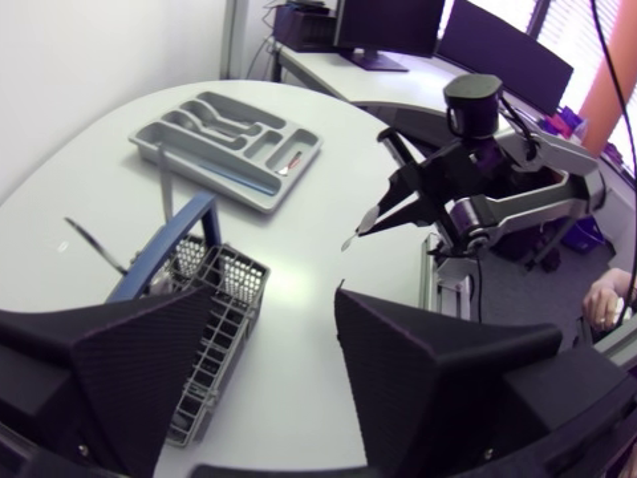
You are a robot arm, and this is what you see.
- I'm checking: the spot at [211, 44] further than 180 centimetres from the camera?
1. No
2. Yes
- 1. No
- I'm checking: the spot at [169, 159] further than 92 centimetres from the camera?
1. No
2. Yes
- 1. No
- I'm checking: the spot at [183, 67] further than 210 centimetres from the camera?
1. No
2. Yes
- 1. No
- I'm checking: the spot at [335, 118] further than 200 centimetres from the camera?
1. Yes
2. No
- 2. No
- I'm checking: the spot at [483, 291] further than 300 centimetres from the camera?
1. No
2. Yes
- 1. No
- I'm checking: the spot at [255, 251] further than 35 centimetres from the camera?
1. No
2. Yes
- 2. Yes
